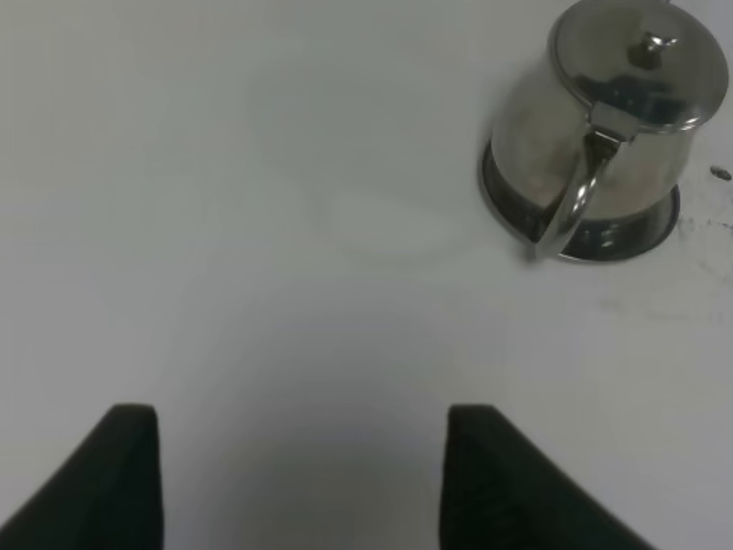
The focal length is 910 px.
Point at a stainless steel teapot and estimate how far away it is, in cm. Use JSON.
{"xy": [585, 156], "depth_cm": 36.9}
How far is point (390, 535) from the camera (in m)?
0.351
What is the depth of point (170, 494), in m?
0.353
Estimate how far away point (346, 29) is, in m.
0.506
